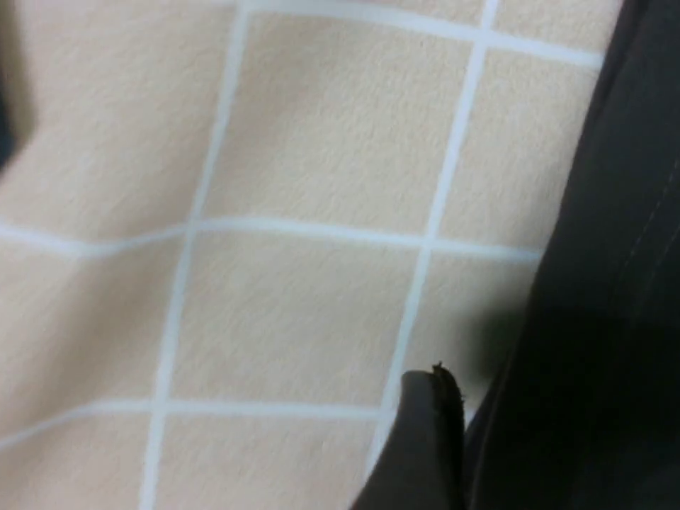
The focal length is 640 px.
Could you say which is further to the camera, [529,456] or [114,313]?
[529,456]

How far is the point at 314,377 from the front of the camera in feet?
0.440

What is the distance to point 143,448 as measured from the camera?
0.131 m

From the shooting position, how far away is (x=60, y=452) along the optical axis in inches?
5.02

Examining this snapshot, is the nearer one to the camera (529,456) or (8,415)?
(8,415)

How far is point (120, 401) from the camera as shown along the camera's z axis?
0.415ft

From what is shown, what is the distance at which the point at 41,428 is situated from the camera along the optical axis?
0.396ft

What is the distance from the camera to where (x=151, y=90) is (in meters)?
0.096

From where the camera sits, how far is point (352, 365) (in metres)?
0.135

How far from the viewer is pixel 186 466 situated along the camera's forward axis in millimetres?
135

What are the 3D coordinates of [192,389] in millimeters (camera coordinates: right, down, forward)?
(-30, 27, 129)

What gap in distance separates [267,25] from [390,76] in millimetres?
26

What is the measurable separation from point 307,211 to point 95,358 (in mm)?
47

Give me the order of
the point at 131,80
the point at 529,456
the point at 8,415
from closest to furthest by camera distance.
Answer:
1. the point at 131,80
2. the point at 8,415
3. the point at 529,456

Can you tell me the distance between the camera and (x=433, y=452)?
0.088 m

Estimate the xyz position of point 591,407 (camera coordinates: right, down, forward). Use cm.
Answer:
(5.3, 3.2, 13.4)

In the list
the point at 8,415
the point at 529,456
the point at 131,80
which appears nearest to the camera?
the point at 131,80

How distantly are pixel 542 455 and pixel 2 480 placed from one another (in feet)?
0.355

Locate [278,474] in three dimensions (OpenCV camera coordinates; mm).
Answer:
(-14, 48, 141)

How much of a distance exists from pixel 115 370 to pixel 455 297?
69 mm

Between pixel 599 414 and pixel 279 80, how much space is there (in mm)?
94

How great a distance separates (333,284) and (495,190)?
3.7 cm

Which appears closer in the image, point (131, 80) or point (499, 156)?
point (131, 80)
